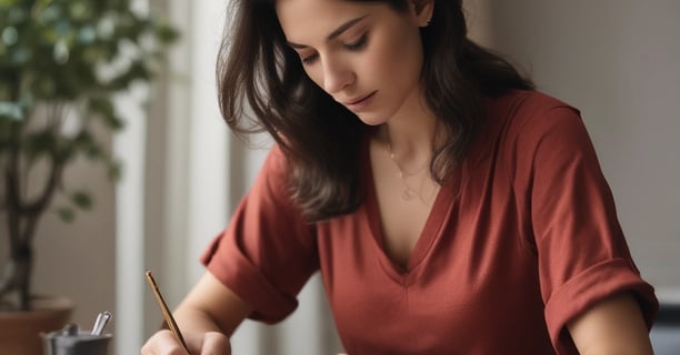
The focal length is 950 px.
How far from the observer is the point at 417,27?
1.29m

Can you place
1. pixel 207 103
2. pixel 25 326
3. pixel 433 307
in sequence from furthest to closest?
pixel 207 103 → pixel 25 326 → pixel 433 307

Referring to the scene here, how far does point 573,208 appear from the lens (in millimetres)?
1168

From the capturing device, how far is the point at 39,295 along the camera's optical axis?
5.76 feet

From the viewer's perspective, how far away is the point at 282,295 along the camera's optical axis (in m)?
1.53

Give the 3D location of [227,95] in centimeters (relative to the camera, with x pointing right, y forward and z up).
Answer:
(-17, 140, 12)

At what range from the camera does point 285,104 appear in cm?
145

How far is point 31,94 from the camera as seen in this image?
5.42ft

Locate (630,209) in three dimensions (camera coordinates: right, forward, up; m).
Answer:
(0.57, 1.86, -0.06)

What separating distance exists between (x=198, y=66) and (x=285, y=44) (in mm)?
561

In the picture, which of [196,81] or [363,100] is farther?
[196,81]

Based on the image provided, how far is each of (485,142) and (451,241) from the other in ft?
0.48

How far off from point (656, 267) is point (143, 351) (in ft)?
3.46

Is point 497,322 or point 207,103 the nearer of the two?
point 497,322

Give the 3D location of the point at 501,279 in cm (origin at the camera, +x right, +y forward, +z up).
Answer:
(22, 129, -14)

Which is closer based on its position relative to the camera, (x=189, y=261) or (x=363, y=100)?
(x=363, y=100)

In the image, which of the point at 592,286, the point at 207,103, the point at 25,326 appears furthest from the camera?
the point at 207,103

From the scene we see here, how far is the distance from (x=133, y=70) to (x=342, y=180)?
52cm

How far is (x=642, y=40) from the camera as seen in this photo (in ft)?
5.98

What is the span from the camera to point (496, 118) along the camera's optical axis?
1.34m

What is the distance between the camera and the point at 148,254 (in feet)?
6.14

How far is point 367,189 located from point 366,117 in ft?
0.71

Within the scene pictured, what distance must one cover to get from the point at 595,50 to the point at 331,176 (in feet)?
2.34
